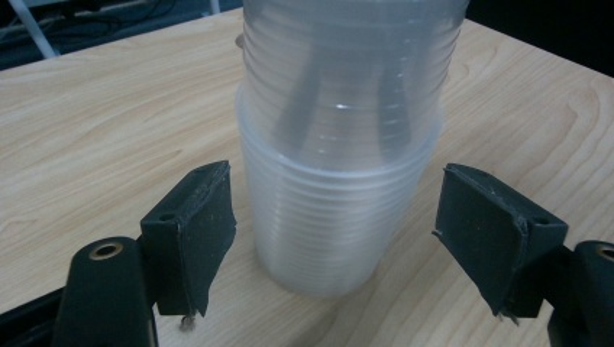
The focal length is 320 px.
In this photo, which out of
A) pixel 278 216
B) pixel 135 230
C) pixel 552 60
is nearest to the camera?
pixel 278 216

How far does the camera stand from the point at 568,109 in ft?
0.93

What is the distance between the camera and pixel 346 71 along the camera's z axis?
0.08m

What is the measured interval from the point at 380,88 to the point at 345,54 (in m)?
0.01

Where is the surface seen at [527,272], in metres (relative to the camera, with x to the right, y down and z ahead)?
(0.050, 0.022, 0.071)

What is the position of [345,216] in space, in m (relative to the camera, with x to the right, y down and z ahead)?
(0.013, 0.014, 0.107)

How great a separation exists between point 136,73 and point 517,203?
1.038 feet

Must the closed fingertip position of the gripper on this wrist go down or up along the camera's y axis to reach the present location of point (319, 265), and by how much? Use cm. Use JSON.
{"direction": "down", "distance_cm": 3.2}

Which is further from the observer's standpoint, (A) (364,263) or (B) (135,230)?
(B) (135,230)

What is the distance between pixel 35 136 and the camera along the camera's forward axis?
230mm

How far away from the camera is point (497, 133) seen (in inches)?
9.99

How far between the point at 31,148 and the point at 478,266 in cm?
28.3

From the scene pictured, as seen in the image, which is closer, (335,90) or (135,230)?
(335,90)

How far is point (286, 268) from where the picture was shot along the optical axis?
149 mm

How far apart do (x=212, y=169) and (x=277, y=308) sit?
0.314 feet

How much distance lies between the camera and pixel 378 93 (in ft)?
0.27

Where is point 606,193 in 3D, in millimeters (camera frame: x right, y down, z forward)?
(207, 13, 216)

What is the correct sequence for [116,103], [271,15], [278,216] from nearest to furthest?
[271,15], [278,216], [116,103]

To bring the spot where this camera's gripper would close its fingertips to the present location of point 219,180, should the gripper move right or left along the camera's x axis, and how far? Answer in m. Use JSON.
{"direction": "left", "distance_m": 0.034}

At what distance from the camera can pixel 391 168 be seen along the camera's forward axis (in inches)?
3.80

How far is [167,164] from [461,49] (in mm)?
326

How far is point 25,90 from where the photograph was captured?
26.6 centimetres

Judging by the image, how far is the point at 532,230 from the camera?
0.221 ft

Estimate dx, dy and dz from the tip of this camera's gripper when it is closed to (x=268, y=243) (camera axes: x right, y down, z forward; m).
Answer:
(-0.027, 0.024, 0.030)

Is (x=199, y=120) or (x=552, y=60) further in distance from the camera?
(x=552, y=60)

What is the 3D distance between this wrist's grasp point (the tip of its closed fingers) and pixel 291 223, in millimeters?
20

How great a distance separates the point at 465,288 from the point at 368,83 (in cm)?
14.1
